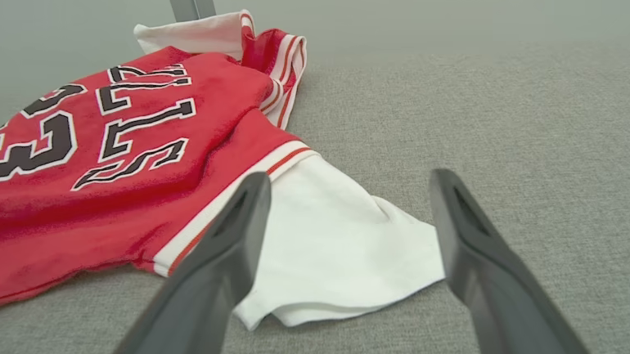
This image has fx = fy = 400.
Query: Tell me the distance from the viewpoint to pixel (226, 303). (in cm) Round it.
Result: about 8 cm
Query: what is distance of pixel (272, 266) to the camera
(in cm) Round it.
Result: about 20 cm
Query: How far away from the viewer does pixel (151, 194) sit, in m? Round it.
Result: about 0.25 m
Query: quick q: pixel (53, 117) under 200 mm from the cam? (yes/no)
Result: no
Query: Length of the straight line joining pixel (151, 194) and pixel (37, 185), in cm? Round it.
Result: about 7 cm
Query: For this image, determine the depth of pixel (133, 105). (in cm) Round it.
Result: about 28 cm
